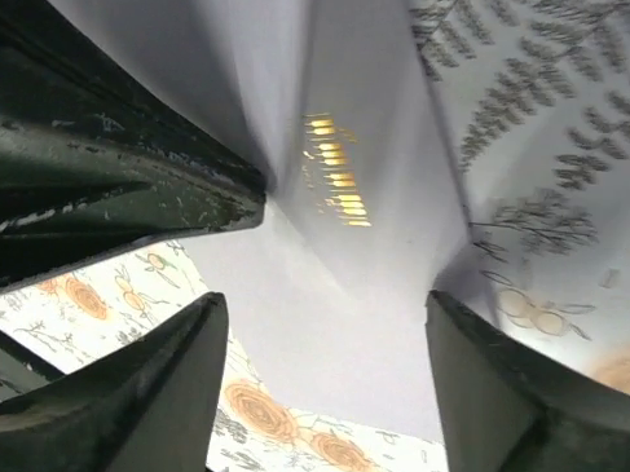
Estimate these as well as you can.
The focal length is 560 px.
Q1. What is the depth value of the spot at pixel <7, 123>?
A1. approx. 103 millimeters

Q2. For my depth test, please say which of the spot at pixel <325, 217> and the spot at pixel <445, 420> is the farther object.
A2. the spot at pixel <325, 217>

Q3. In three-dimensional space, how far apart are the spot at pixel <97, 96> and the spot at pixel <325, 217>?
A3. approx. 68 millimeters

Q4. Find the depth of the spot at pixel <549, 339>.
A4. approx. 144 millimeters

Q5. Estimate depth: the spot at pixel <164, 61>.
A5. approx. 156 millimeters

